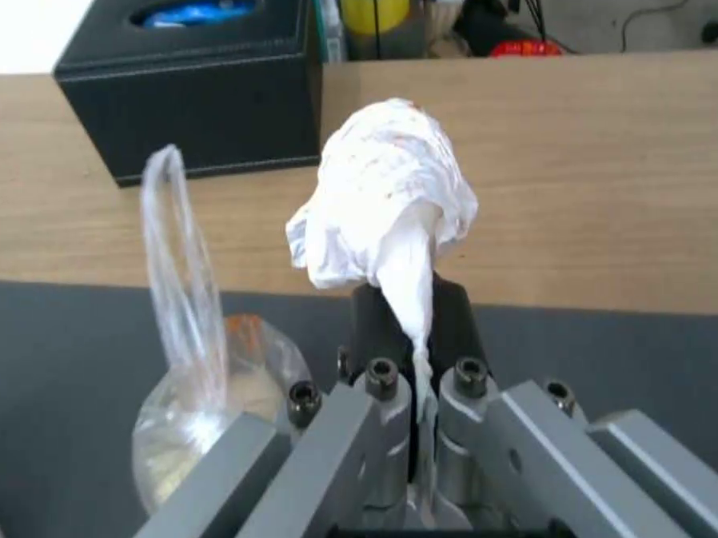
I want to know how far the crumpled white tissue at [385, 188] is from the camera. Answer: 11.6 cm.
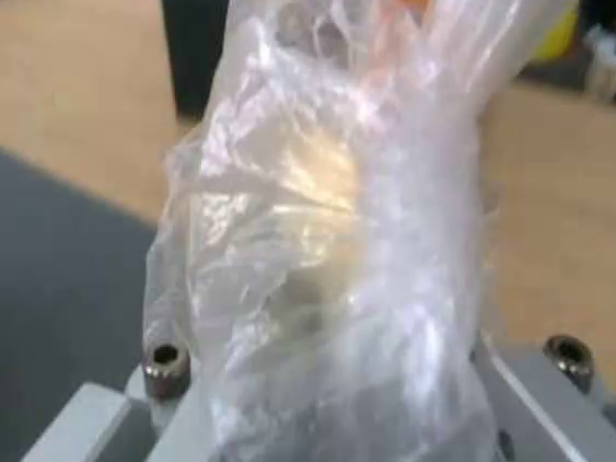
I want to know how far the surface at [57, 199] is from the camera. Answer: 35.6 cm.
